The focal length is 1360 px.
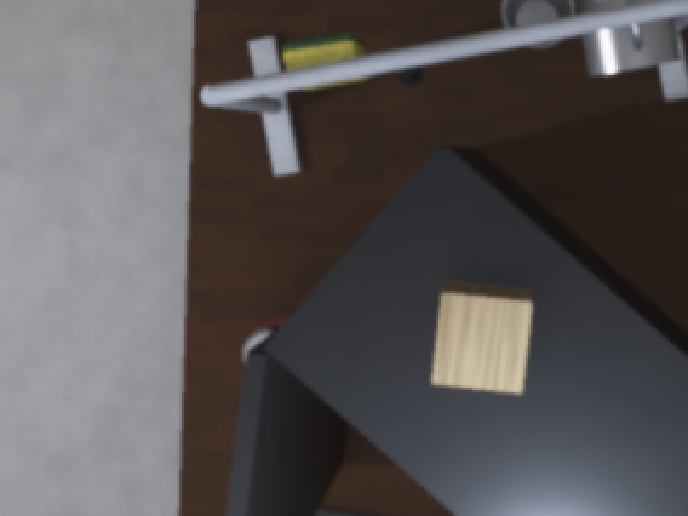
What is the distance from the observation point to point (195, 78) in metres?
1.61

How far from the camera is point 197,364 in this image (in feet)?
5.38

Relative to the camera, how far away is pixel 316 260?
1.61 m

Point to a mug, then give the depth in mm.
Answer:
(628,37), 1267 mm

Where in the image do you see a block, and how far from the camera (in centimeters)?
(483, 337), 86.6 centimeters

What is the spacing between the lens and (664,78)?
1.53 metres

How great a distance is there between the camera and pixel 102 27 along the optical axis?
2464mm
